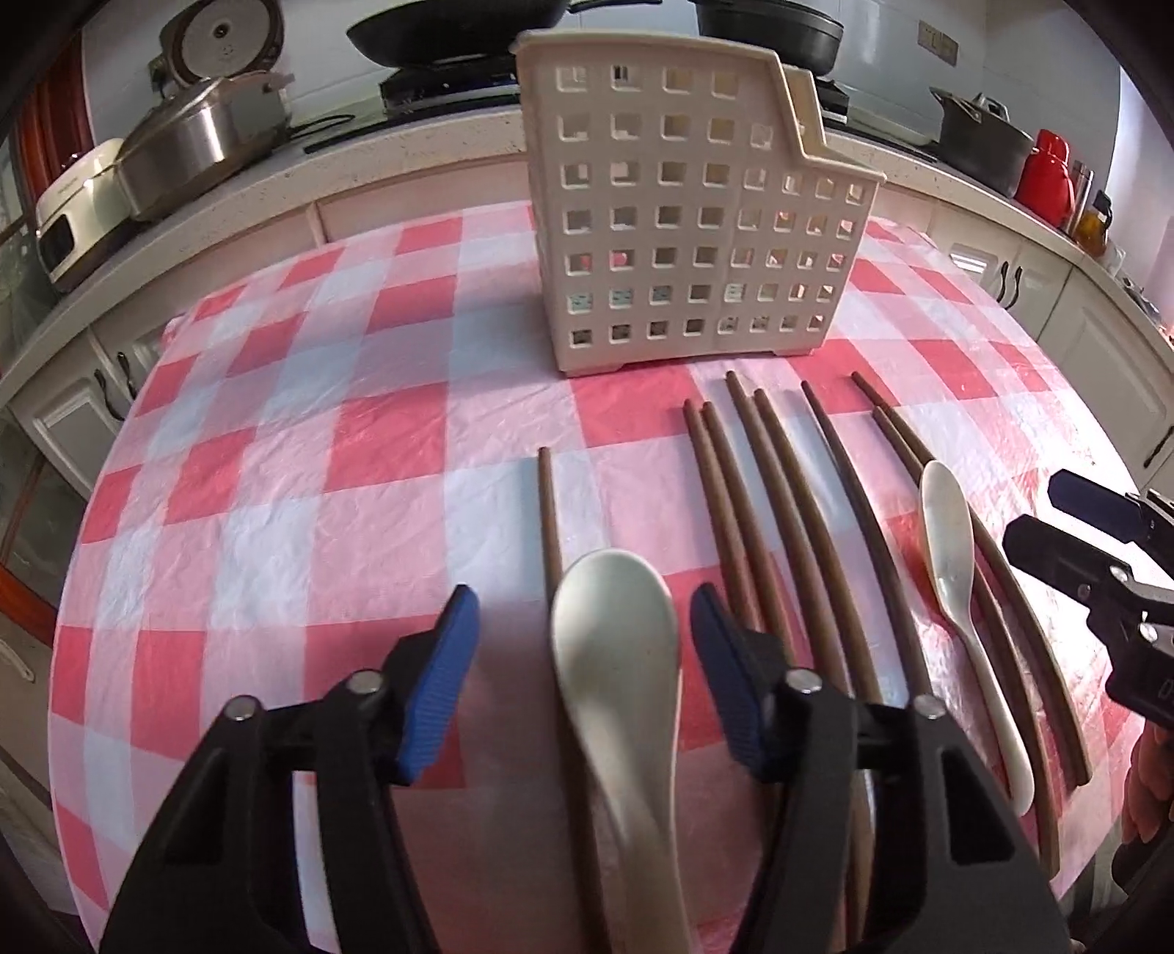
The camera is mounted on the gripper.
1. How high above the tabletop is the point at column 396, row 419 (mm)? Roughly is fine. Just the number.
0
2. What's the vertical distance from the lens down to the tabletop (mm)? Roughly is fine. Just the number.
138
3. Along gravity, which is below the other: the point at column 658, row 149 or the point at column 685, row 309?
point at column 685, row 309
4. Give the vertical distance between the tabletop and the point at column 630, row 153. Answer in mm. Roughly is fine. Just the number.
103
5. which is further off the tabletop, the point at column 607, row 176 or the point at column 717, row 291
point at column 607, row 176
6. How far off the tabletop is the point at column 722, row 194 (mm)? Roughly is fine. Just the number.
88
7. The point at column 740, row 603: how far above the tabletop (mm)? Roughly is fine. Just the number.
0
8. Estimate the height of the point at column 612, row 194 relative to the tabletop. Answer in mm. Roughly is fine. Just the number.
87
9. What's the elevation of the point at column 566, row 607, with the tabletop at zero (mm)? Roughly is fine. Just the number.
17
